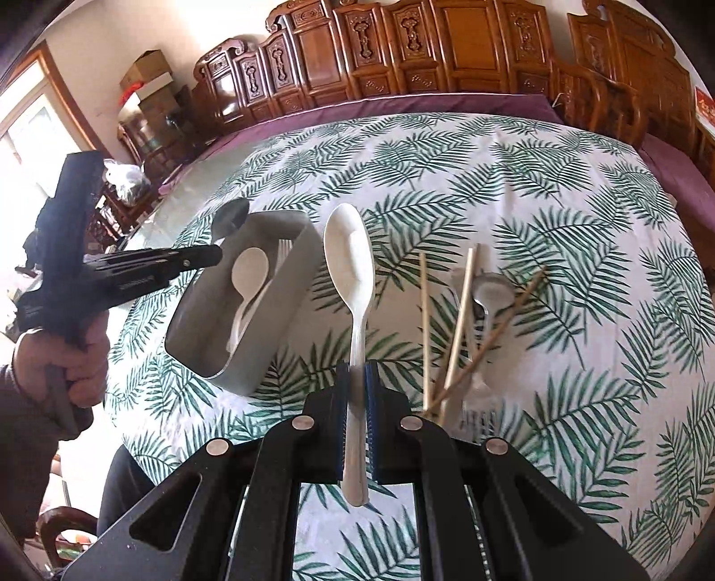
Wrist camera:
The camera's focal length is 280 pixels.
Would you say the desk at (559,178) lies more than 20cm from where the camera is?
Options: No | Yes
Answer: Yes
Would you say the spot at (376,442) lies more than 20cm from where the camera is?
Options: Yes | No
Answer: No
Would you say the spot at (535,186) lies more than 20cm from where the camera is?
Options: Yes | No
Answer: Yes
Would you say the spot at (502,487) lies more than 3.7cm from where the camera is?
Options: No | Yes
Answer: Yes
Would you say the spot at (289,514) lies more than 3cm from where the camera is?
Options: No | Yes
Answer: Yes
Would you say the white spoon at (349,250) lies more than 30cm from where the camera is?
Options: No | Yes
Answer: No
